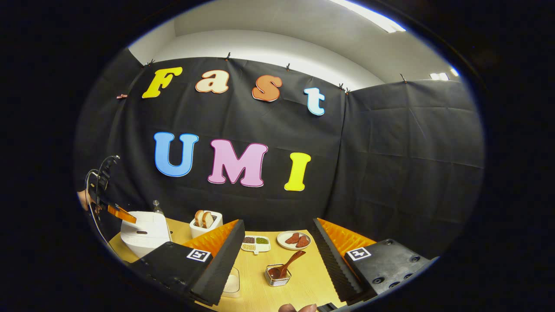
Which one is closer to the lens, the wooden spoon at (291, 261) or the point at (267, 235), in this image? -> The closer one is the wooden spoon at (291, 261).
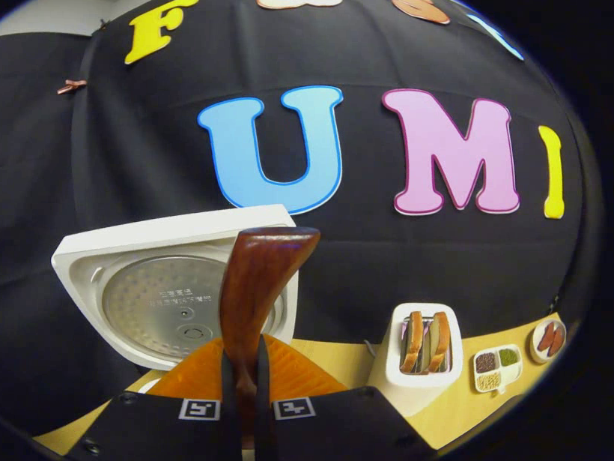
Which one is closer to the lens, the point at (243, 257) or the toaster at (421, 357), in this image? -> The closer one is the point at (243, 257).
